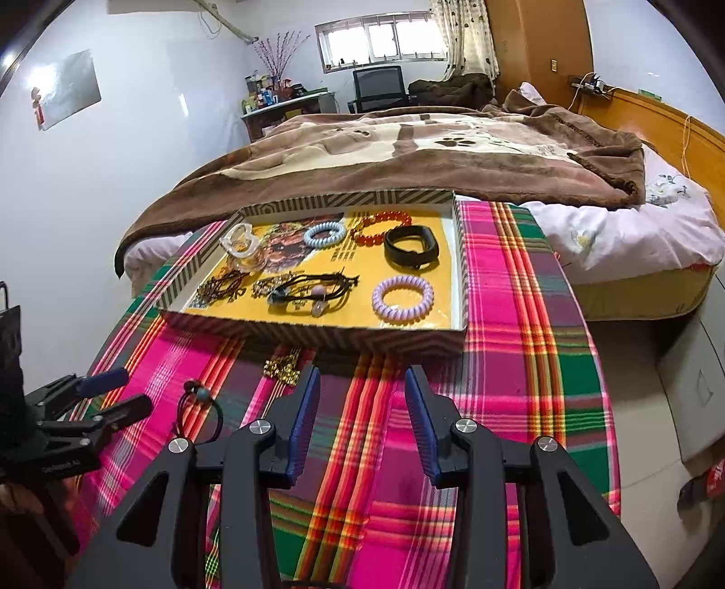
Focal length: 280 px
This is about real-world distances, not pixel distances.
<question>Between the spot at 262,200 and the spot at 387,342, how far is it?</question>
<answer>54.0 centimetres</answer>
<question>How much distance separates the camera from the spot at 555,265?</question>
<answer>25.1 centimetres</answer>
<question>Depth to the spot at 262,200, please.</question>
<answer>60.0 centimetres</answer>
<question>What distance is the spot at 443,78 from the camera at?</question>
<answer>180.4 centimetres</answer>
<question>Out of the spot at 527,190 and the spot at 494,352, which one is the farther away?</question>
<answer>the spot at 527,190</answer>
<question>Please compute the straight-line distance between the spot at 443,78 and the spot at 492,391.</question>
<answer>260.6 centimetres</answer>
